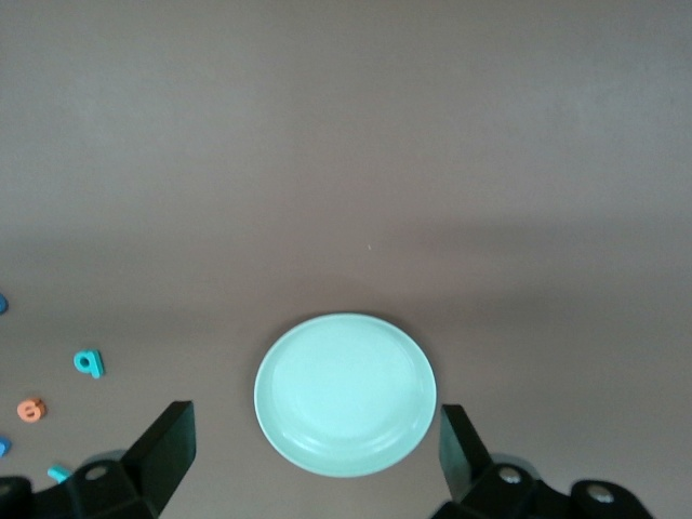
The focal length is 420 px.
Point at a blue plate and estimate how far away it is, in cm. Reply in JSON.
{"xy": [344, 384], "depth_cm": 47.4}
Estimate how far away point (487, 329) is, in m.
0.464
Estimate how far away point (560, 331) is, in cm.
46.5
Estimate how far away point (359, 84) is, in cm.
40.3
